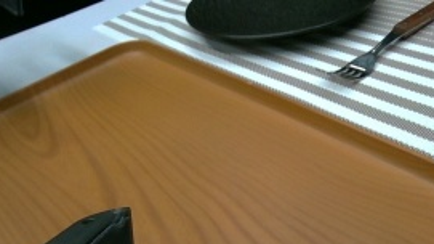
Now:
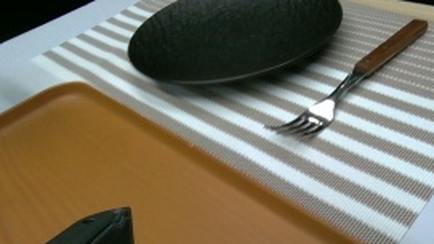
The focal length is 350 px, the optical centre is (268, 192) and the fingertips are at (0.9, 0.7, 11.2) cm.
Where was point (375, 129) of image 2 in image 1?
[412, 77]
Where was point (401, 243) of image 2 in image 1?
out of view
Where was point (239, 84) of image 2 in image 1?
[286, 44]
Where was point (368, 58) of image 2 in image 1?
[406, 21]
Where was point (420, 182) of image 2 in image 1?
out of view
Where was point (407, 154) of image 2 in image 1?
out of view
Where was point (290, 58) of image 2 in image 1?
[335, 19]
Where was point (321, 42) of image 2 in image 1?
[362, 7]
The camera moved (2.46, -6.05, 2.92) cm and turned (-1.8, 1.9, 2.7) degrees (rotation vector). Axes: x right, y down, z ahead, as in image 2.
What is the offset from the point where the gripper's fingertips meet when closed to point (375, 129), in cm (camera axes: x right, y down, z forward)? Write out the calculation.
In image 1: (412, 77)
Lens distortion: small
Corrected for the turn = (412, 77) rotated by (1.8, -1.9, -2.7) degrees = (394, 60)
Parallax in y = 60 − 129 = -69 px
Pixels from centre = 60 − 192 = -132 px
Depth = (focal length × move down − pixels from centre × move ahead) ÷ parallax = (350 × (-6.05) − (-132) × 2.92) ÷ (-69) = (-2117.5 − (-385.44)) ÷ (-69) = -1732.06 ÷ (-69) = 25.1 cm
Right of the camera = (x − centre x) × depth ÷ focal length = (375 − 268) × 25.1 ÷ 350 = 7.7 cm
Down from the camera = (y − centre y) × depth ÷ focal length = (129 − 192) × 25.1 ÷ 350 = -4.5 cm
From the fingertips = (right, down, depth) − fingertips = (7.7, -4.5, 25.1) − (0.9, 0.7, 11.2) = (6.8, -5.2, 13.9) cm
Would the fingertips close on that exact spot? no
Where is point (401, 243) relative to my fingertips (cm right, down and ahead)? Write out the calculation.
In image 1: out of view, so can't triangulate
Estimated depth ≈ 18.7 cm
Right of the camera = (x − centre x) × depth ÷ focal length = (401 − 268) × 18.7 ÷ 350 = 7.1 cm
Down from the camera = (y − centre y) × depth ÷ focal length = (243 − 192) × 18.7 ÷ 350 = 2.7 cm
From the fingertips = (right, down, depth) − fingertips = (7.1, 2.7, 18.7) − (0.9, 0.7, 11.2) = (6.2, 2.0, 7.5) cm
Would the fingertips close on that exact spot? no
